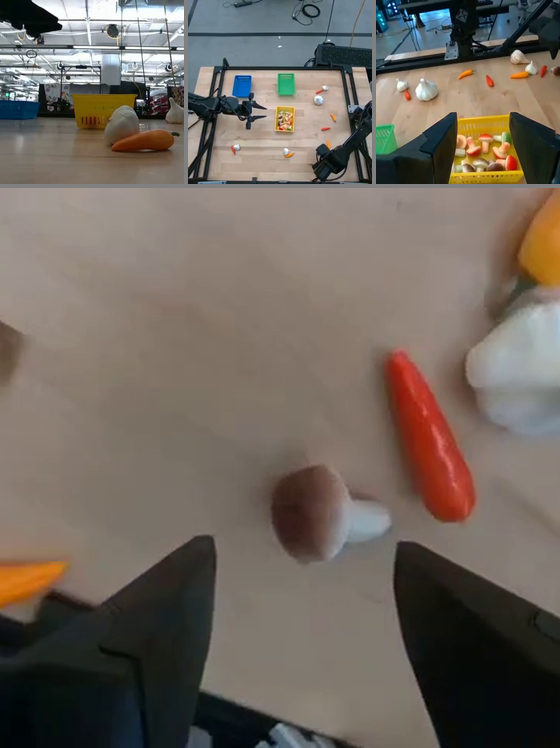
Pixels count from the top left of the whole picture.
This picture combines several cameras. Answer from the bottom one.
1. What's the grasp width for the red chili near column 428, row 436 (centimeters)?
1.4
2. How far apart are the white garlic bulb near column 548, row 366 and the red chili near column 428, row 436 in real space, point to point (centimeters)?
3.3
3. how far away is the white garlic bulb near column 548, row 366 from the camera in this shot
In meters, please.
0.122
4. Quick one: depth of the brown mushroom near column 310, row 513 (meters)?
0.134
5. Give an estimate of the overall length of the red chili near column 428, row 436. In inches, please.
2.1
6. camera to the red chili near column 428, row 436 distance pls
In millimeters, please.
138
